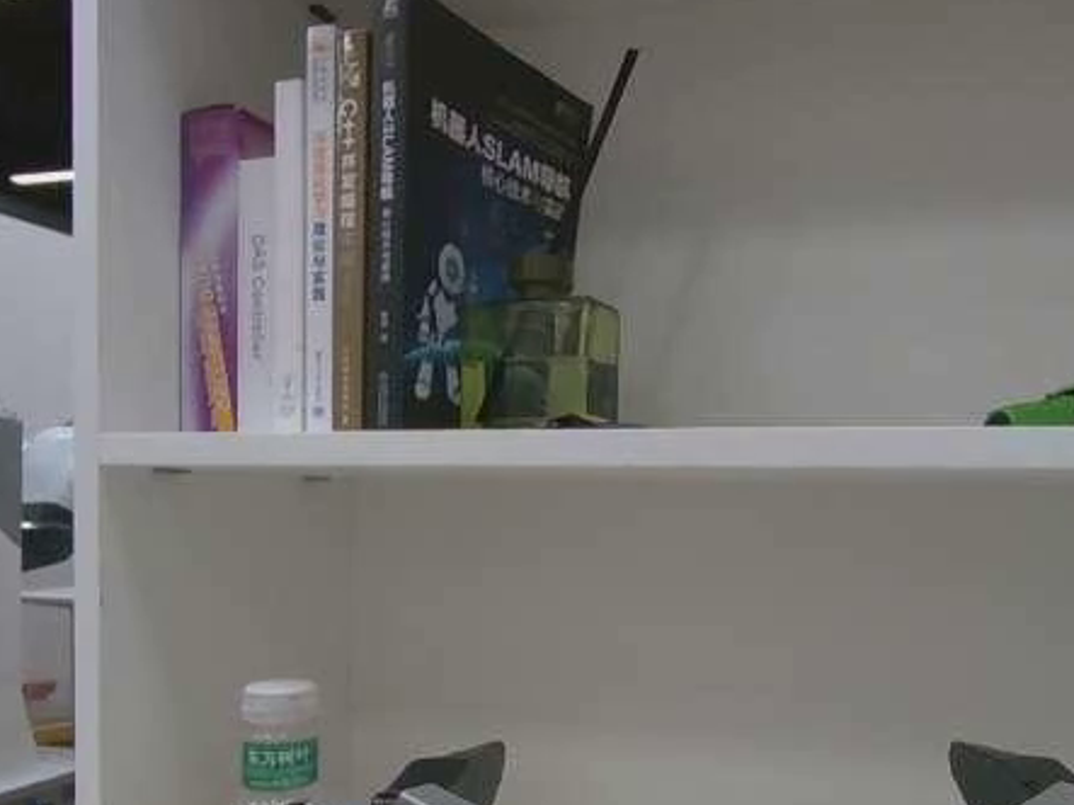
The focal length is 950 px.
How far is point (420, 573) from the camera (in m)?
0.739
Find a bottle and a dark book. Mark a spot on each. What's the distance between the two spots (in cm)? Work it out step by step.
Bottle: pixel (539, 352), depth ≈ 57.4 cm
Dark book: pixel (478, 139), depth ≈ 59.0 cm
Gap in the image plane ≈ 14.2 cm
Depth gap = 59.0 - 57.4 = 1.6 cm
Straight-line distance = √(gap in the image plane² + depth gap²) = √(14.2² + 1.6²) = 14.3 cm
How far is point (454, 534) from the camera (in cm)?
73.0
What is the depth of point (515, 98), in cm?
61.6
